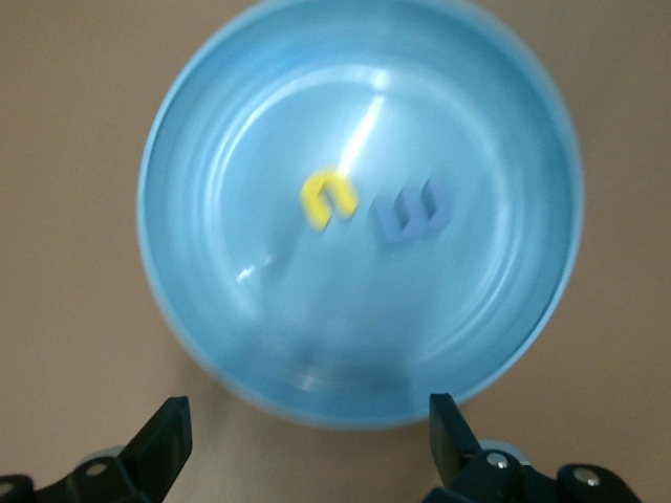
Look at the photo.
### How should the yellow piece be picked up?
Pinch it gently from its sides.

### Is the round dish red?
No, the round dish is light blue.

### What distance is the plate near <199, 157> from the camera at? Round it. Reply in plain English.
Looks like 19 centimeters.

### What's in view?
A round dish holding two small letter-like pieces, on a brown surface, with two black gripper fingers at the bottom edge.

